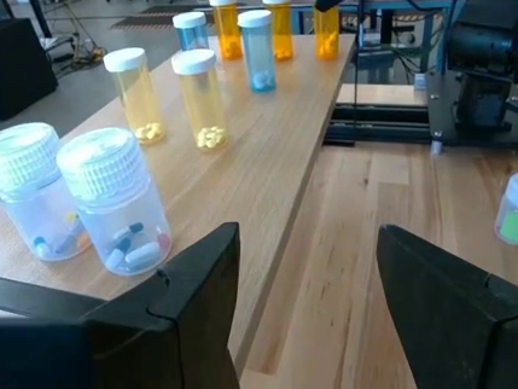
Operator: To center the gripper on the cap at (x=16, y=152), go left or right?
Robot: left
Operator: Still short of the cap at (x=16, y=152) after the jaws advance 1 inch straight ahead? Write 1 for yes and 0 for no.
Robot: 1
